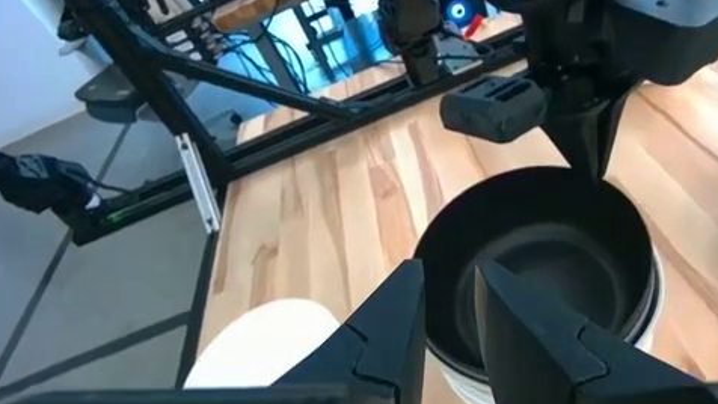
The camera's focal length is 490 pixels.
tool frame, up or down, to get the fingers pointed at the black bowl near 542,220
Move the gripper down.
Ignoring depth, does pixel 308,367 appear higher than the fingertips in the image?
No.
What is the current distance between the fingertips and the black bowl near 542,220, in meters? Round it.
The black bowl near 542,220 is 0.29 meters away.
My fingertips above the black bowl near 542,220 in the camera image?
No.
